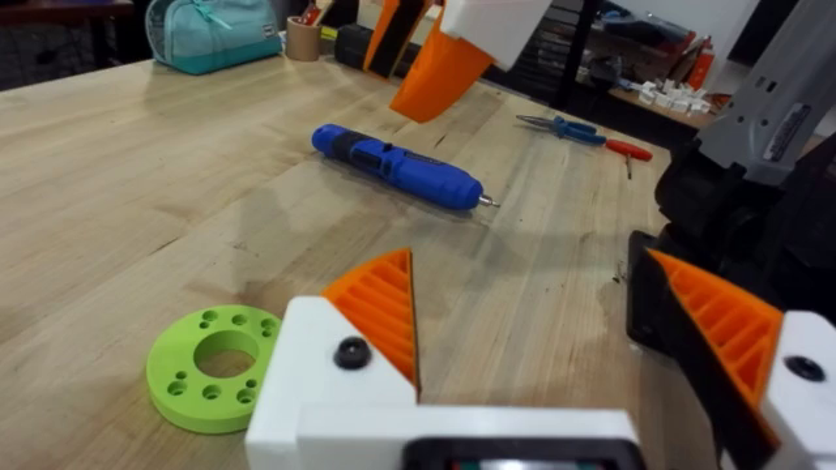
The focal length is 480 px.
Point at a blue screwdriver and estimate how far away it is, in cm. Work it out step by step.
Location: (413, 171)
Edge pixels: (313, 132), (498, 206)
Apparent size = √((498 − 313)² + (206 − 132)²) = 199 px
True size ≈ 23.7 cm
Depth = focal length × true size ÷ apparent size = 480 × 23.7 ÷ 199 = 57.2 cm
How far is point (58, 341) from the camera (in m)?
0.307
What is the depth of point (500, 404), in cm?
34.6
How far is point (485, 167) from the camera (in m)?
0.651
